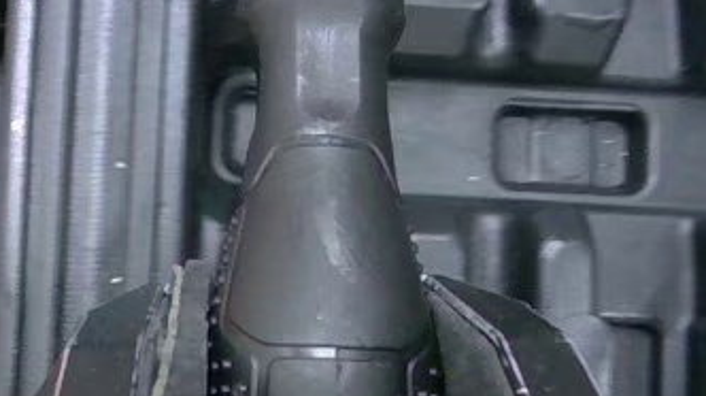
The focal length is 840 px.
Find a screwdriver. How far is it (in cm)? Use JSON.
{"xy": [322, 354], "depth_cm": 7.6}
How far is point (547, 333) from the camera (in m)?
0.073
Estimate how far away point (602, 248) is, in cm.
12.8
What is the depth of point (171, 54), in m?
0.118
